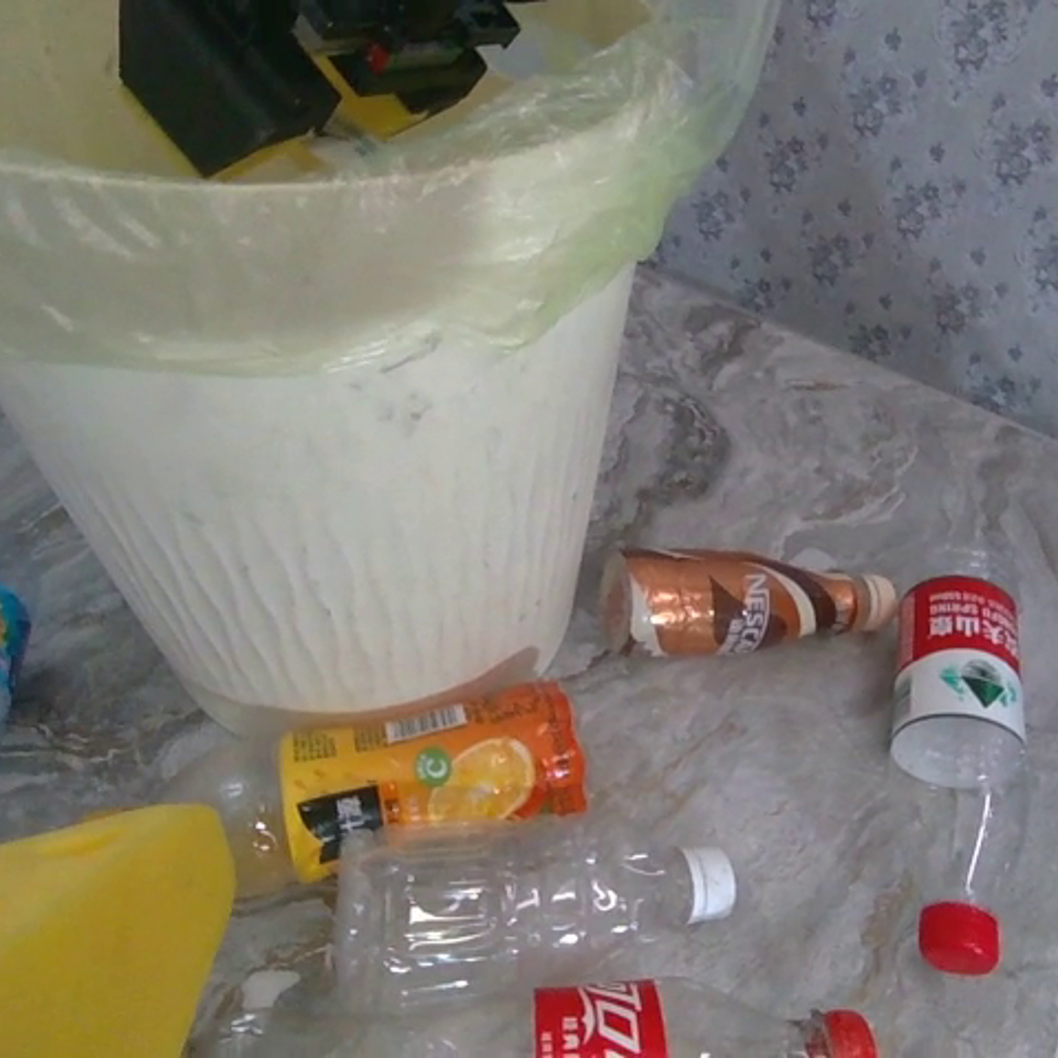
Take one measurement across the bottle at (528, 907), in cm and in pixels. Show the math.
True size ≈ 15.9 cm
Endpoints: (337, 928), (736, 886)
Apparent size = sqrt((736 - 337)^2 + (928 - 886)^2) = 401 px
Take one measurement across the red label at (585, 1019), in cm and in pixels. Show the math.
True size ≈ 4.4 cm
Endpoints: (534, 1019), (662, 1019)
Apparent size = 662 - 534 = 128 px
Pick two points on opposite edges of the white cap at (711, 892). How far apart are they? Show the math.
True size ≈ 2.8 cm
Endpoints: (707, 849), (714, 919)
Apparent size = sqrt((714 - 707)^2 + (919 - 849)^2) = 70 px
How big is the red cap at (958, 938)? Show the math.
True size ≈ 3.1 cm
Endpoints: (920, 938), (999, 938)
Apparent size = 999 - 920 = 79 px
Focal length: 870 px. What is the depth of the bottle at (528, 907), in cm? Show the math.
Depth = focal length * true size / apparent size = 870 * 15.9 / 401 = 34.5 cm
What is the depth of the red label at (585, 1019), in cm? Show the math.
Depth = focal length * true size / apparent size = 870 * 4.4 / 128 = 29.9 cm
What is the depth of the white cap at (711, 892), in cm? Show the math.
Depth = focal length * true size / apparent size = 870 * 2.8 / 70 = 34.8 cm
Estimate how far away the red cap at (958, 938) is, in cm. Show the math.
Depth = focal length * true size / apparent size = 870 * 3.1 / 79 = 34.1 cm
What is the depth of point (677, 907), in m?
0.362
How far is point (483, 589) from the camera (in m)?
0.349
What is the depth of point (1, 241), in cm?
19.3
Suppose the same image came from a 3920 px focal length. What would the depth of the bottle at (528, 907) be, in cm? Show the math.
Depth = focal length * true size / apparent size = 3920 * 15.9 / 401 = 155.4 cm
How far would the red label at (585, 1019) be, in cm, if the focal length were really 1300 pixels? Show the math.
Depth = focal length * true size / apparent size = 1300 * 4.4 / 128 = 44.7 cm
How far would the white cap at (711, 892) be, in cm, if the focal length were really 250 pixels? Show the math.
Depth = focal length * true size / apparent size = 250 * 2.8 / 70 = 10.0 cm
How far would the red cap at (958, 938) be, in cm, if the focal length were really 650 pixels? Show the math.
Depth = focal length * true size / apparent size = 650 * 3.1 / 79 = 25.5 cm
